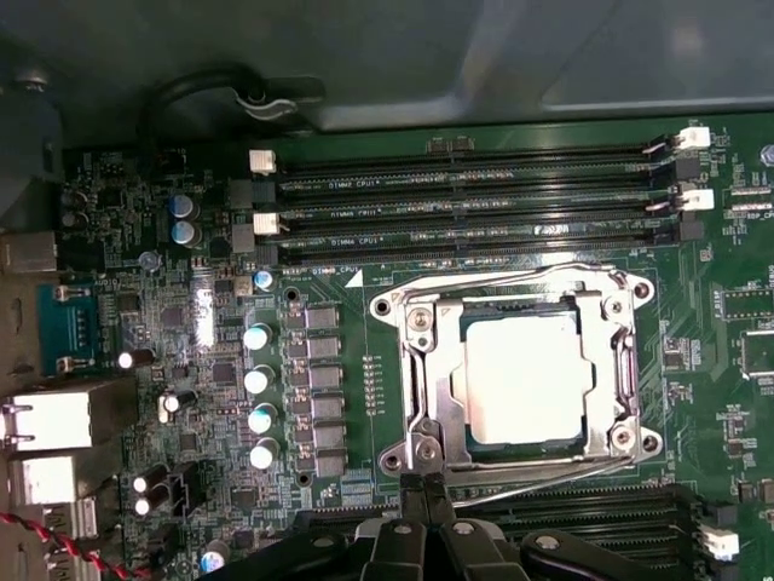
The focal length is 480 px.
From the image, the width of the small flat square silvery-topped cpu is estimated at 4.5 cm.
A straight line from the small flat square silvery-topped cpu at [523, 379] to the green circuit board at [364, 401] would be 5.6 cm long.
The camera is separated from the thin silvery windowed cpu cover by 16.6 cm.
